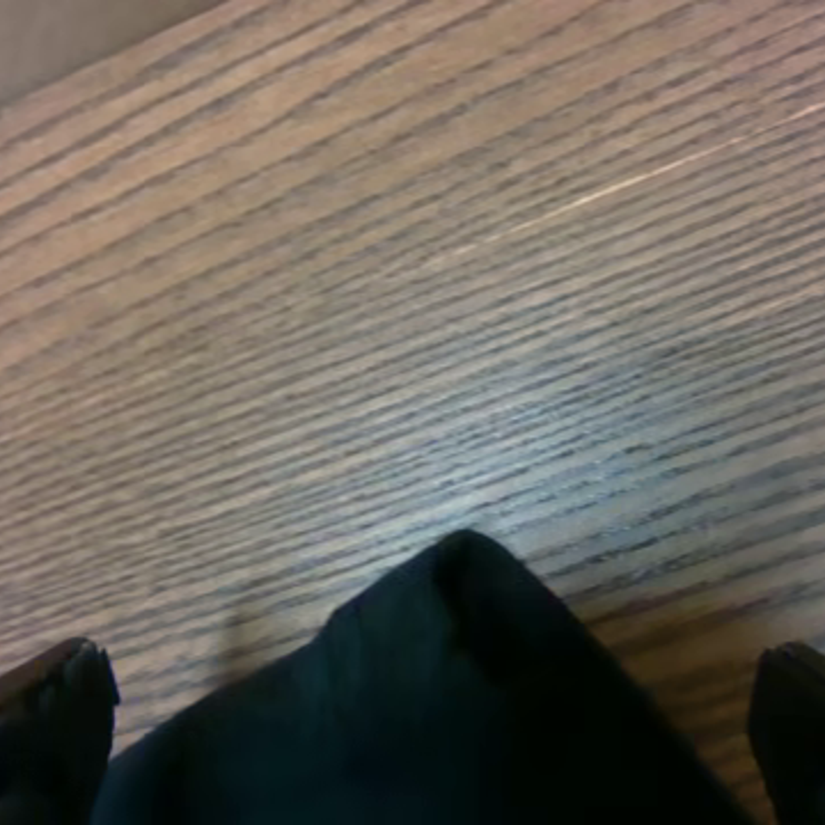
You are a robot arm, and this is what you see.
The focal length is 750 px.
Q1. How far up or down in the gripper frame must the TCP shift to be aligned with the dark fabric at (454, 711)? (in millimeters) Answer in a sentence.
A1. Moving 21 millimetres down aligns it.

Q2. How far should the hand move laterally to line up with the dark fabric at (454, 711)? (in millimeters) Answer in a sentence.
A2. It's 4 millimetres right.

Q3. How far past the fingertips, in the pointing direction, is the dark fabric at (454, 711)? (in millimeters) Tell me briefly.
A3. About 15 millimetres along the axis.

